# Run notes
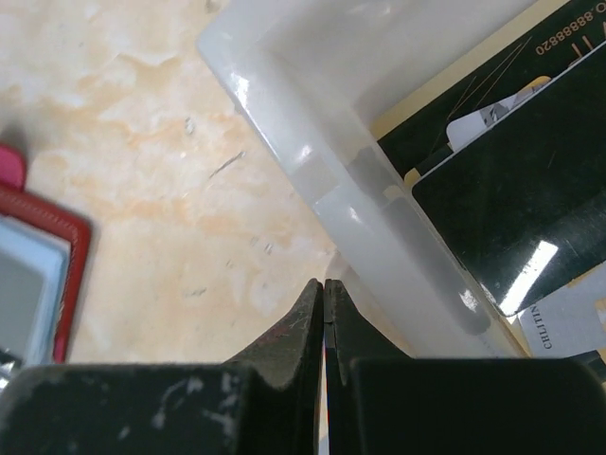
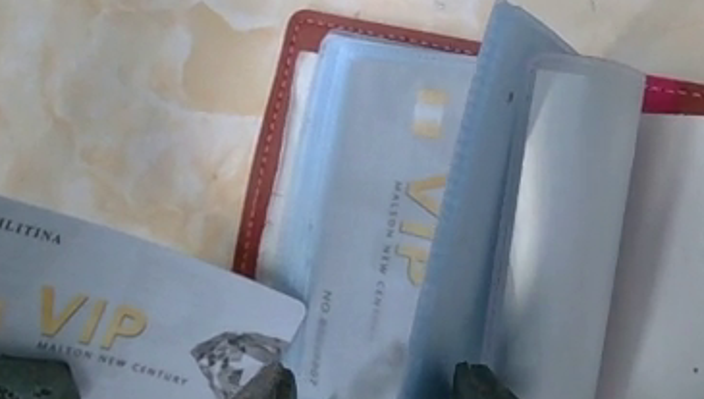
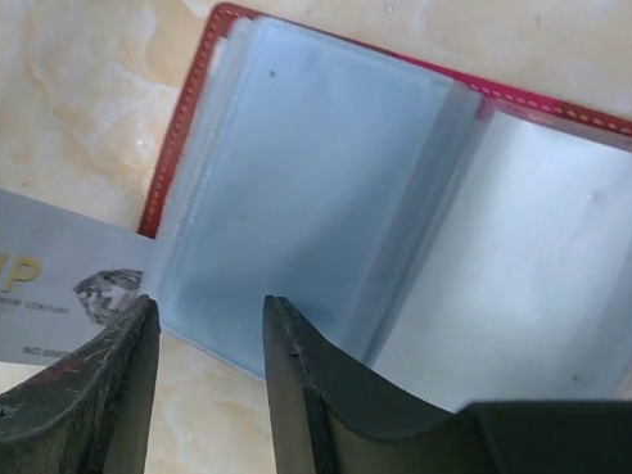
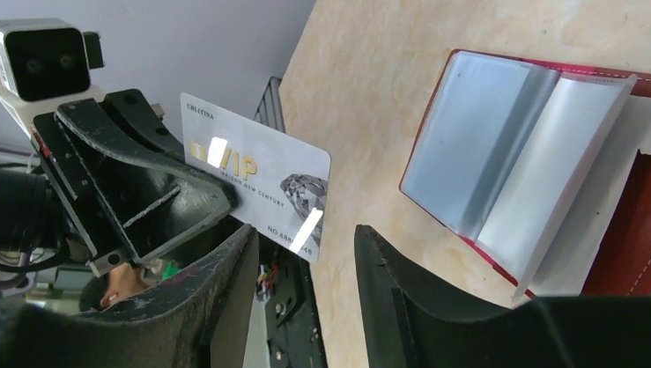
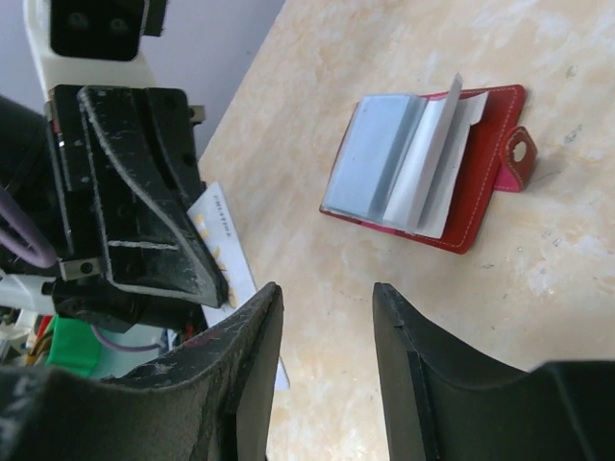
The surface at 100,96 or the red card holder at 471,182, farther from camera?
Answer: the red card holder at 471,182
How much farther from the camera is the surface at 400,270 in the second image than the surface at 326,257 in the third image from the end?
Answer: 4.6 cm
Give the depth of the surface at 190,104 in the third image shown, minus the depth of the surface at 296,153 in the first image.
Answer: 3.9 cm
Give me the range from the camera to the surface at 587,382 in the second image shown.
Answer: 15.2 cm
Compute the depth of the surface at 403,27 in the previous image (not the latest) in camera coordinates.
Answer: 31.8 cm
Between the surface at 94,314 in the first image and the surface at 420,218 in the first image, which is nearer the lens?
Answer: the surface at 420,218 in the first image
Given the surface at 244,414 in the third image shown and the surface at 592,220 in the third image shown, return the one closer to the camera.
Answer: the surface at 592,220 in the third image shown
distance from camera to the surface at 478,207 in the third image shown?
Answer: 15.7 cm
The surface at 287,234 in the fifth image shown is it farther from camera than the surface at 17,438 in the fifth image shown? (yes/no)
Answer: yes
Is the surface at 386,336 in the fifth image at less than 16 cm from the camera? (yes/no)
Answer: yes
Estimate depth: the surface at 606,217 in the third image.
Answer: 15.0 cm
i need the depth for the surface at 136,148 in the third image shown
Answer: 18.4 cm
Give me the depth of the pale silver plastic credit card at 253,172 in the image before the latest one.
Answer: 16.4 cm
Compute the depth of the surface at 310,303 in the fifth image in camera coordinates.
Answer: 34.1 cm
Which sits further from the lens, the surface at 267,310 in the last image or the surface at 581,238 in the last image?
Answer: the surface at 581,238 in the last image
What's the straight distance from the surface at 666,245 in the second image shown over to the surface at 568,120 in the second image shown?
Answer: 4.5 cm
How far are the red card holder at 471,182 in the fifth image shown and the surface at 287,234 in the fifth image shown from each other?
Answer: 20.2 cm
